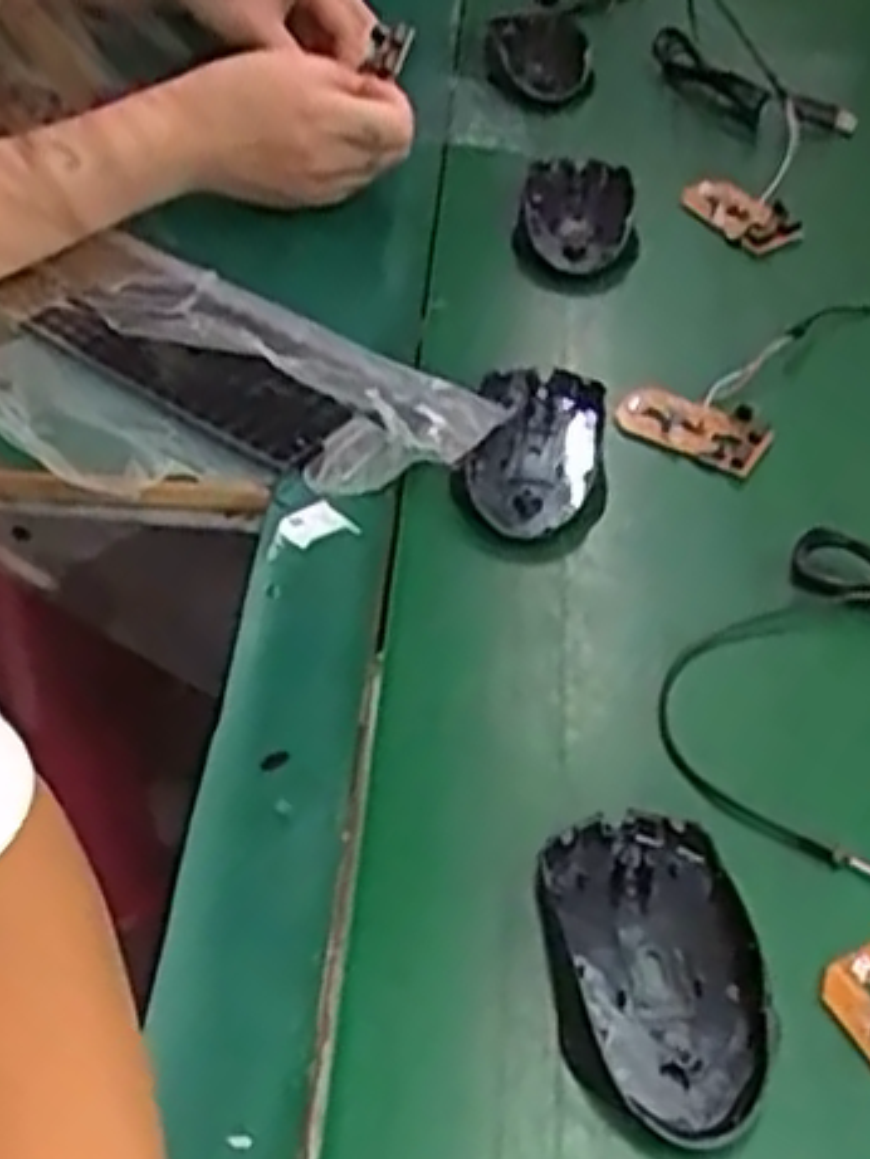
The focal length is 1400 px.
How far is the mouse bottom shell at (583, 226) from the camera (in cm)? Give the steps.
Edges: (576, 159), (576, 279)
Real span ≈ 6.5 cm
Span in the image = 279 − 159 = 120 px
Distance = focal length × real span ÷ span in the image = 1400 × 6.5 ÷ 120 = 75.8 cm
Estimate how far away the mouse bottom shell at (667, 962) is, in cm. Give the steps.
Edges: (629, 811), (688, 1152)
Real span ≈ 10.9 cm
Span in the image = √((688 − 629)² + (1152 − 811)²) = 346 px
Distance = focal length × real span ÷ span in the image = 1400 × 10.9 ÷ 346 = 44.1 cm
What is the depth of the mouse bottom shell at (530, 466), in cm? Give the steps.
Edges: (526, 367), (526, 545)
Real span ≈ 7.9 cm
Span in the image = 545 − 367 = 178 px
Distance = focal length × real span ÷ span in the image = 1400 × 7.9 ÷ 178 = 62.1 cm
